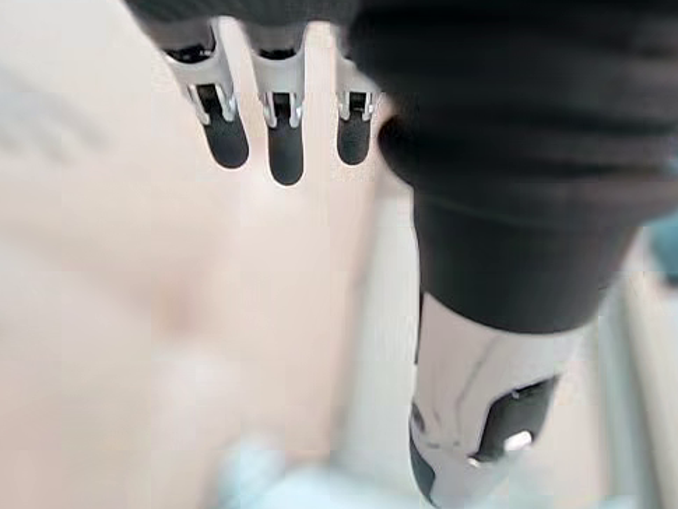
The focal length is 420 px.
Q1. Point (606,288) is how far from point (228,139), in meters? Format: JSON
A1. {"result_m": 0.132}

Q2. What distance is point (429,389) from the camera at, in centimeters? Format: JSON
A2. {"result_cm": 8.8}

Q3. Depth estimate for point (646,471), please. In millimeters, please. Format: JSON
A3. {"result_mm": 466}

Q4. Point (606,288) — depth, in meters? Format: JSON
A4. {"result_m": 0.064}

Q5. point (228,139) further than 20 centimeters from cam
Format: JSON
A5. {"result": false}

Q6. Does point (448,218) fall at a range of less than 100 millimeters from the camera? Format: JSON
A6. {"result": true}

